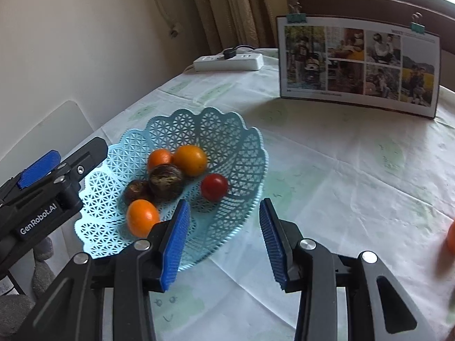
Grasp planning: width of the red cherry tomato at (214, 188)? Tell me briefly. The red cherry tomato at (214, 188): about 0.028m.
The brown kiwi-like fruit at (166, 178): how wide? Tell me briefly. I'd estimate 0.041m.
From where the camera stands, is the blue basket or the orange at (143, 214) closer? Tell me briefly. That would be the orange.
